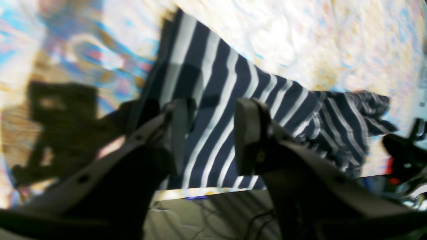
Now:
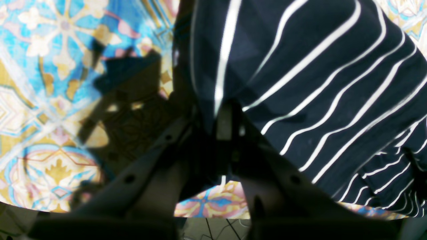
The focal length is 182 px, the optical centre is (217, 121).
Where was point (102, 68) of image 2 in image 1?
out of view
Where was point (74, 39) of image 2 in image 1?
out of view
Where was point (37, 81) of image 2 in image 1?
out of view
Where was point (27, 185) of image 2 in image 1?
out of view
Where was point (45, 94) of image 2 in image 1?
out of view
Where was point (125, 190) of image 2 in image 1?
on the gripper
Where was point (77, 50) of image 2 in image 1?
out of view
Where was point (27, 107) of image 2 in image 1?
out of view
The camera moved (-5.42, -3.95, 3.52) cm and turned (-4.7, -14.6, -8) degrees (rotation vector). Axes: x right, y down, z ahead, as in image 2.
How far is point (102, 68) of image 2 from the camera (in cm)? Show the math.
Same point in image 1: out of view, so can't triangulate
Estimated depth ≈ 12.1 cm
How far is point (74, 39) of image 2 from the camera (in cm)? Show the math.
Same point in image 1: out of view, so can't triangulate
Estimated depth ≈ 11.3 cm
